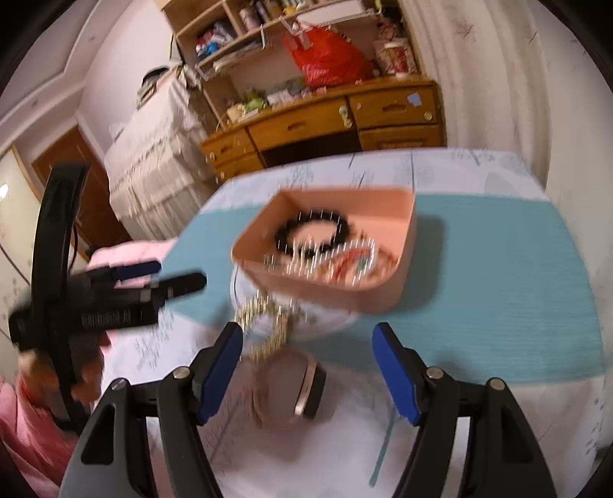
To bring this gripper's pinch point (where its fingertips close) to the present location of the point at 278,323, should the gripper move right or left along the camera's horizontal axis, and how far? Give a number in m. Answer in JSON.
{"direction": "left", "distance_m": 0.028}

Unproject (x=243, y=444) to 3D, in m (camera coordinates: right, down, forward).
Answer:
(-0.053, 0.150, 0.146)

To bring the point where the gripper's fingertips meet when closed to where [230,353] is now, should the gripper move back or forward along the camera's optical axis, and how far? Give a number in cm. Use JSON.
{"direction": "back", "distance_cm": 3.4}

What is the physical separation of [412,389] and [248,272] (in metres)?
0.188

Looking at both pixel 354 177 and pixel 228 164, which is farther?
pixel 228 164

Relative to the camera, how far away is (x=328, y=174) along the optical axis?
0.385 m

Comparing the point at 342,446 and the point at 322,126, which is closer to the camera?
the point at 342,446

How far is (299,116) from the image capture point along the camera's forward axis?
843 millimetres

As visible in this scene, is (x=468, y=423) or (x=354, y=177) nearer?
(x=468, y=423)

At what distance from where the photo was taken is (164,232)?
1.623 meters

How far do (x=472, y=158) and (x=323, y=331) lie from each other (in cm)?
35.9

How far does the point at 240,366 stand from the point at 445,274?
0.686 feet

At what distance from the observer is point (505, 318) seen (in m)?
0.137

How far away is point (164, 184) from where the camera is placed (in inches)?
49.03

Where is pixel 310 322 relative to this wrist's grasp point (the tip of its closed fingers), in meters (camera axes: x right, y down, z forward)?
(0.001, 0.017, 0.079)

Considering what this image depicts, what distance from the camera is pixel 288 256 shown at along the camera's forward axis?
271mm

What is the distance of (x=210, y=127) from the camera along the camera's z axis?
3.903 feet

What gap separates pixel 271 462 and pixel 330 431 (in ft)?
0.180

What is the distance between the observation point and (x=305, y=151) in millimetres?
1011

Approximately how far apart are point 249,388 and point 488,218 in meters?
0.304

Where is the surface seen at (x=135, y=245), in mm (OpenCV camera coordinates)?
(-863, -92, 938)

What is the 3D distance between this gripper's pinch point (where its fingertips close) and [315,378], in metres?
0.049

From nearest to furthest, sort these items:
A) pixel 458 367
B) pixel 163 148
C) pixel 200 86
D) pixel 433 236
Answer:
pixel 458 367 < pixel 433 236 < pixel 200 86 < pixel 163 148

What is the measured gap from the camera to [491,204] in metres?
0.214

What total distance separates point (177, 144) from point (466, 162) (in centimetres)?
139.5

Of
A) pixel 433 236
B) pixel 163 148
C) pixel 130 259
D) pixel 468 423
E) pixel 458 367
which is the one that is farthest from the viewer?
pixel 163 148

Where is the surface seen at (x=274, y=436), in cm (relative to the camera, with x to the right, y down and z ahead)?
(-2.6, 13.5, 14.6)
